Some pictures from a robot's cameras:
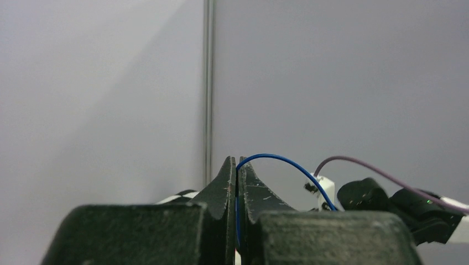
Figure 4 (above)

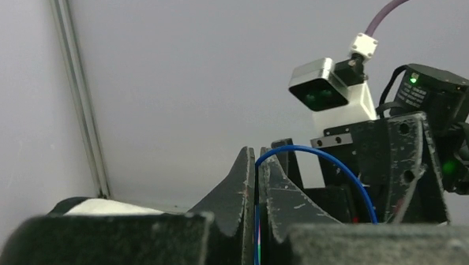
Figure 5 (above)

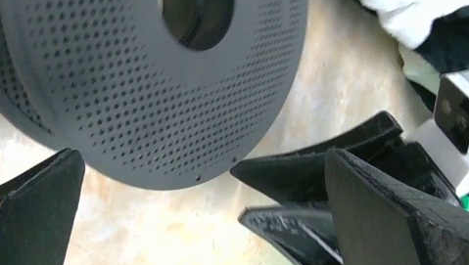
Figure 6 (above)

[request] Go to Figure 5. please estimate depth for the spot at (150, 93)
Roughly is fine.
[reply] Around 82 centimeters.
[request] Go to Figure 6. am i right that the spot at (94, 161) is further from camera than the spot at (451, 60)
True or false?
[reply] False.
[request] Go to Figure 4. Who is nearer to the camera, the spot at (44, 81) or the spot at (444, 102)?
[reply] The spot at (44, 81) is closer.
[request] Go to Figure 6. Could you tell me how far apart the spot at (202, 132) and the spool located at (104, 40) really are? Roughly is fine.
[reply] 8 centimeters
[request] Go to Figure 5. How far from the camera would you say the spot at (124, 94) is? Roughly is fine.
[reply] 83 centimeters, roughly.
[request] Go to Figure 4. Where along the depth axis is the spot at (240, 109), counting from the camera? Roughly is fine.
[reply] About 94 centimeters from the camera.
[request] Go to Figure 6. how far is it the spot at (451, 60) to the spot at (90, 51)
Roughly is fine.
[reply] It's about 34 centimeters.
